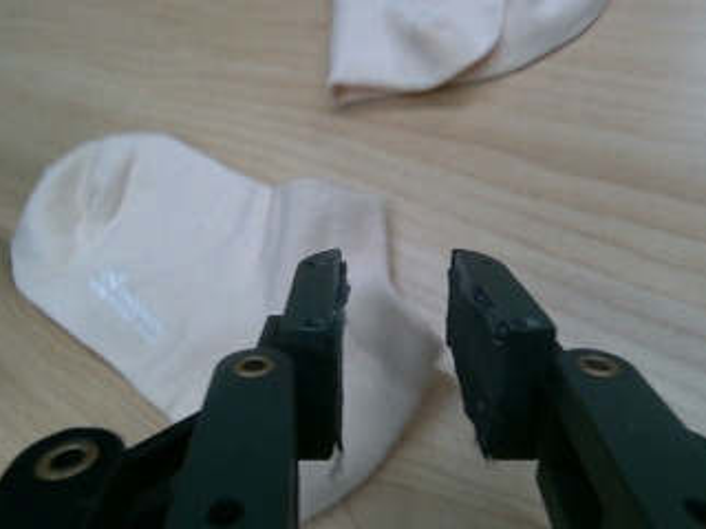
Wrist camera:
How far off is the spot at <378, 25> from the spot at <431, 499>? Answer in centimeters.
16.1
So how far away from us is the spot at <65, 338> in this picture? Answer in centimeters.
17.1
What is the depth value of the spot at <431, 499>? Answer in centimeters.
11.4
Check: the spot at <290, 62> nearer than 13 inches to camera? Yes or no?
Yes.
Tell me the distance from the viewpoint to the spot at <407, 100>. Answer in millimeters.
178
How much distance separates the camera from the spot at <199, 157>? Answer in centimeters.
19.2
